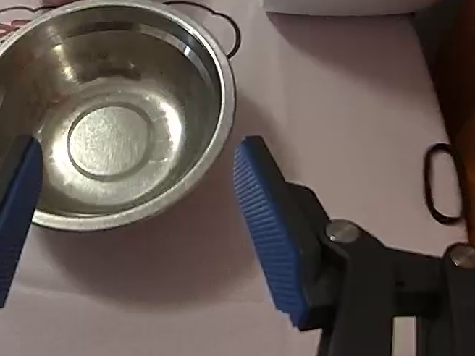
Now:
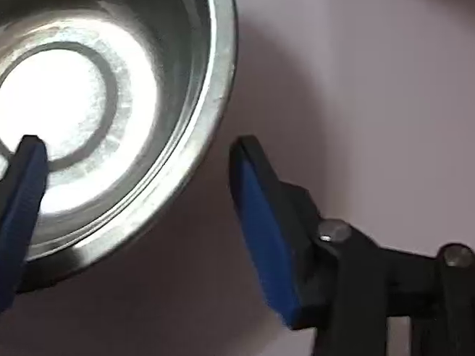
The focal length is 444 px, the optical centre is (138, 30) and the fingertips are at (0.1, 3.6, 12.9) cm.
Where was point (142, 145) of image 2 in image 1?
[172, 164]
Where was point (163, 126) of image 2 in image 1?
[187, 153]
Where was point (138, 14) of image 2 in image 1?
[170, 86]
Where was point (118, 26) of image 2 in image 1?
[155, 93]
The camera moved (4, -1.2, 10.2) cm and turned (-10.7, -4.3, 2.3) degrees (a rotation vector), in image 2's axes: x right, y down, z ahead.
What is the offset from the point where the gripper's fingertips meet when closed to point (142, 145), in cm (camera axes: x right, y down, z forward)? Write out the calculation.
Same point in image 1: (172, 164)
Lens distortion: small
Without the rotation = (172, 164) rotated by (10.7, 4.3, -2.3) degrees = (208, 76)
Disparity in y = 76 − 145 = -69 px
Pixels from centre = 76 − 30 = 46 px
Depth = (focal length × move down − pixels from centre × move ahead) / disparity = (444 × (-1.2) − 46 × 10.2) / (-69) = (-532.8 − 469.2) / (-69) = -1002 / (-69) = 14.5 cm
Right of the camera = (x − centre x) × depth / focal length = (142 − 138) × 14.5 / 444 = 0.1 cm
Down from the camera = (y − centre y) × depth / focal length = (145 − 30) × 14.5 / 444 = 3.8 cm
Offset = (right, down, depth) − fingertips = (0.1, 3.8, 14.5) − (0.1, 3.6, 12.9) = (0.0, 0.2, 1.6) cm
Between the fingers? maybe
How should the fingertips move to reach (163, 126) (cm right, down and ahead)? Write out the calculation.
Same point in image 1: (187, 153)
Lens distortion: small
Without the rotation = (187, 153) rotated by (10.7, 4.3, -2.3) degrees = (222, 65)
Disparity in y = 65 − 126 = -61 px
Pixels from centre = 65 − 30 = 35 px
Depth = (focal length × move down − pixels from centre × move ahead) / disparity = (444 × (-1.2) − 35 × 10.2) / (-61) = (-532.8 − 357) / (-61) = -889.8 / (-61) = 14.6 cm
Right of the camera = (x − centre x) × depth / focal length = (163 − 138) × 14.6 / 444 = 0.8 cm
Down from the camera = (y − centre y) × depth / focal length = (126 − 30) × 14.6 / 444 = 3.2 cm
Offset = (right, down, depth) − fingertips = (0.8, 3.2, 14.6) − (0.1, 3.6, 12.9) = (0.7, -0.4, 1.7) cm
Between the fingers? no
